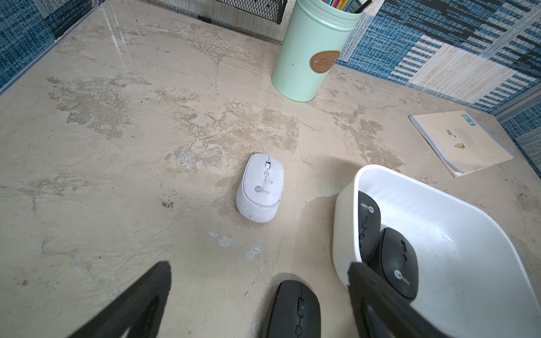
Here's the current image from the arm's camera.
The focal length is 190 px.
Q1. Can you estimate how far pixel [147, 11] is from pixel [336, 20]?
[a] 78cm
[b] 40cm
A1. b

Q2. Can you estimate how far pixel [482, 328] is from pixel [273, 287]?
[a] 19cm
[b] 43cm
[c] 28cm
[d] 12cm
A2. c

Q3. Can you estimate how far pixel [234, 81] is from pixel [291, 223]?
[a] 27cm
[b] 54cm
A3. a

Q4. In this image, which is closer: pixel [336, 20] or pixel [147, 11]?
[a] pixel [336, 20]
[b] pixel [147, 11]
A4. a

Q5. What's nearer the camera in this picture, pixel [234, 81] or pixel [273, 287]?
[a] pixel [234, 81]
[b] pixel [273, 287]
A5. b

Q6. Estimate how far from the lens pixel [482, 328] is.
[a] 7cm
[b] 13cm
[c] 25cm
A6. c

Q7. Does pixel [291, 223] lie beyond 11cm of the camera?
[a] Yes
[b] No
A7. a

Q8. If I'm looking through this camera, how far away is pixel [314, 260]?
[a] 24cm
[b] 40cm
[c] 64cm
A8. a

